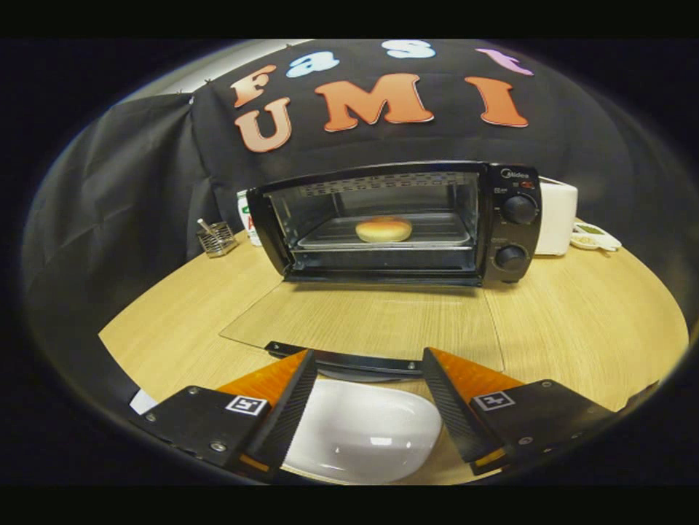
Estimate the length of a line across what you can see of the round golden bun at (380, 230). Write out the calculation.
Real size: about 7.6 cm
Edge pixels: (355, 230), (411, 230)
Size in pixels = 411 - 355 = 56 px
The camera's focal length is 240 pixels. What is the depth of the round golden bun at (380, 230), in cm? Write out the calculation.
Depth = focal length * real size / size in pixels = 240 * 7.6 / 56 = 32.6 cm
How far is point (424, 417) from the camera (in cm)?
15.4
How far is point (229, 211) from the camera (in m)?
1.101
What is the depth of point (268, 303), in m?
0.347
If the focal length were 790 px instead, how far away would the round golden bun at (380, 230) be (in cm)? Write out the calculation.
Depth = focal length * real size / size in pixels = 790 * 7.6 / 56 = 107.2 cm
